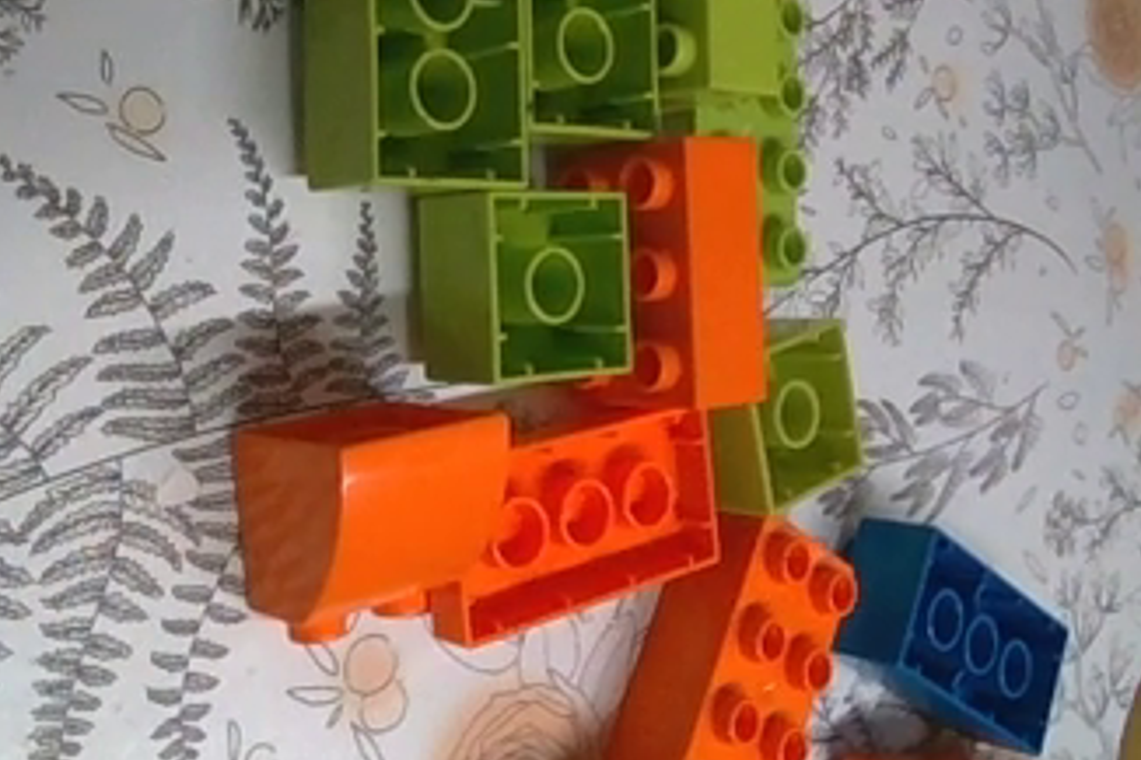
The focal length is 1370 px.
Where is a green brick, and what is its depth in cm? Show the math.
Position in the image: (519, 271)
Edge pixels: (417, 291), (623, 283)
Apparent size = sqrt((623 - 417)**2 + (291 - 283)**2) = 206 px
Real size ~ 3.7 cm
Depth = focal length * real size / apparent size = 1370 * 3.7 / 206 = 24.6 cm
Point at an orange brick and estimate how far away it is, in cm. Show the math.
Position in the image: (705, 758)
Edge pixels: (643, 659), (809, 712)
Apparent size = sqrt((809 - 643)**2 + (712 - 659)**2) = 174 px
Real size ~ 3.5 cm
Depth = focal length * real size / apparent size = 1370 * 3.5 / 174 = 27.6 cm
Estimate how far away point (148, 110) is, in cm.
21.0
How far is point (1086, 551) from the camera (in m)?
0.374
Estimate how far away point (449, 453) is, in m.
0.203
